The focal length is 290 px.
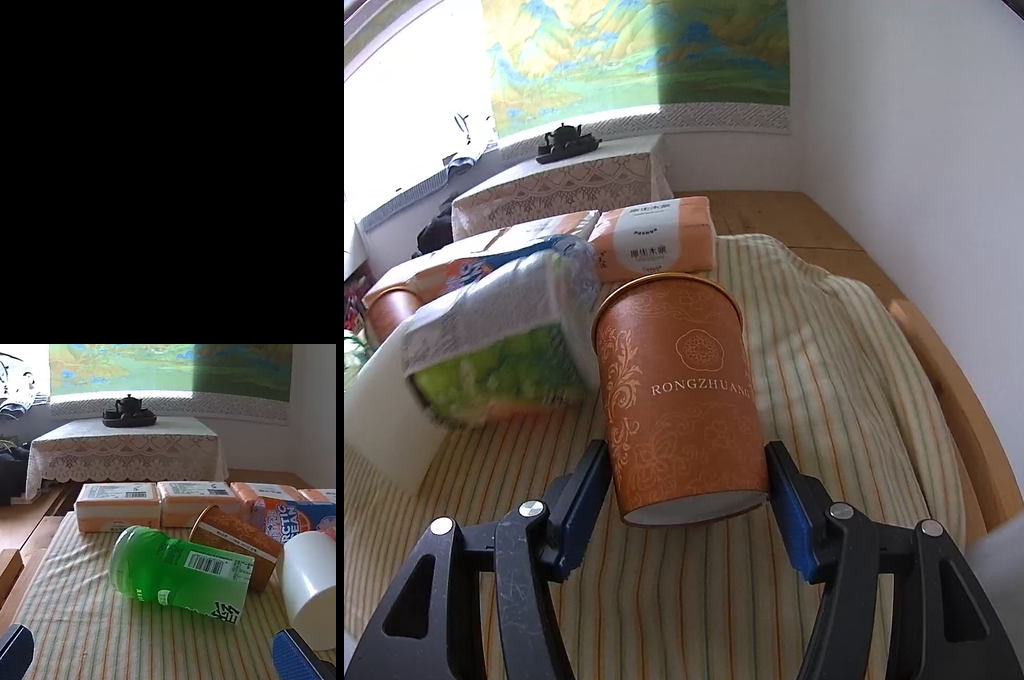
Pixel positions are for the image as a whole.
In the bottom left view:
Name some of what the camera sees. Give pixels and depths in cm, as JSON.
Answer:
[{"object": "white cup", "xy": [324, 593], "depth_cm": 18.2}, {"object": "green bottle", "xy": [181, 572], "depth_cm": 22.4}]

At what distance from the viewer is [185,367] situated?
5.084 ft

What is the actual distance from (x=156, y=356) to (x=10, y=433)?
1.02 meters

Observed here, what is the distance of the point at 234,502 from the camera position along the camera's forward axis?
15.30 inches

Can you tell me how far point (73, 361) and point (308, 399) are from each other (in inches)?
56.36

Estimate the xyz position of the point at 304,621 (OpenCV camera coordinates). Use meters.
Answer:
(0.106, 0.081, 0.193)

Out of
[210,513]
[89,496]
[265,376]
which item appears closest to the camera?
[210,513]

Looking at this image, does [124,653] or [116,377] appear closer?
[124,653]

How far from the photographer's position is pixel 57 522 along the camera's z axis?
1.07 metres

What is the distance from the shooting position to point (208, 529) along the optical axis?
27.6 centimetres

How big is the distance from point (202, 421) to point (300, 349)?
83.1 cm

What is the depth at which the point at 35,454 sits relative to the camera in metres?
1.02

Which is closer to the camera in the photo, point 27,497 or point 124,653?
point 124,653

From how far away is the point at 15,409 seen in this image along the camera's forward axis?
1494 mm

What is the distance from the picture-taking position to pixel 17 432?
1.61m

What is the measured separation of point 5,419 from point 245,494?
172.6 centimetres

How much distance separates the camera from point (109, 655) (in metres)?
0.20

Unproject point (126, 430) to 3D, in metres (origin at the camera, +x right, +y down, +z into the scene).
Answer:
(-0.160, -0.320, 1.091)
